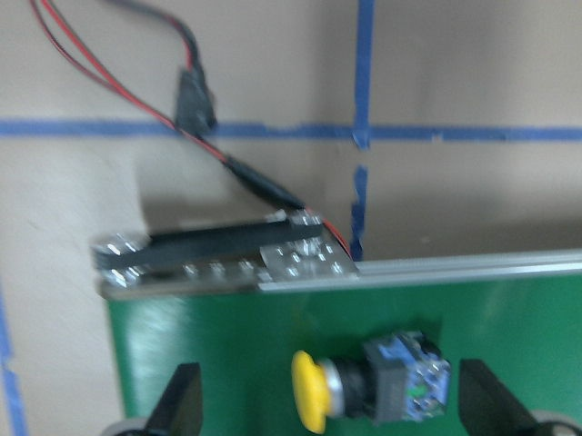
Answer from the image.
Question: What is the Euclidean distance between the surface at (144, 142) and the surface at (165, 18)?
Answer: 0.073 m

Question: Depth estimate for the surface at (305, 404), please.
Answer: 0.227 m

Question: Tell me the distance between the camera and the surface at (256, 372).
Answer: 0.230 m

Question: Depth check: which is nearer the camera, the surface at (7, 357) or the surface at (165, 18)?
Answer: the surface at (165, 18)

Question: The surface at (27, 69) to the surface at (133, 34), how far?
Answer: 0.063 m

